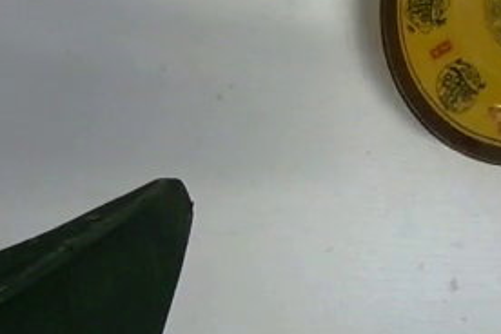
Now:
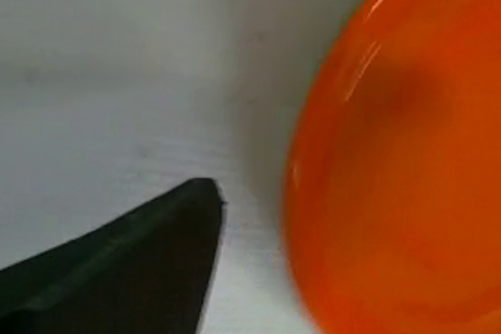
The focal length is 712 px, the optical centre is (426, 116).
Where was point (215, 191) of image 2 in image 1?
on the gripper
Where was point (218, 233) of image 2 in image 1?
on the gripper
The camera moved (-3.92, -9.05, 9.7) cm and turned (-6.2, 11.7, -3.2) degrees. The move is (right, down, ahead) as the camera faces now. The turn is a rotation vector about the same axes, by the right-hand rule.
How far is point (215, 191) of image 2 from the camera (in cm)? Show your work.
In image 1: it moves with the camera, so can't triangulate
Depth ≈ 15.2 cm
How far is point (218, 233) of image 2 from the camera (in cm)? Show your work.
In image 1: it moves with the camera, so can't triangulate
Depth ≈ 15.3 cm
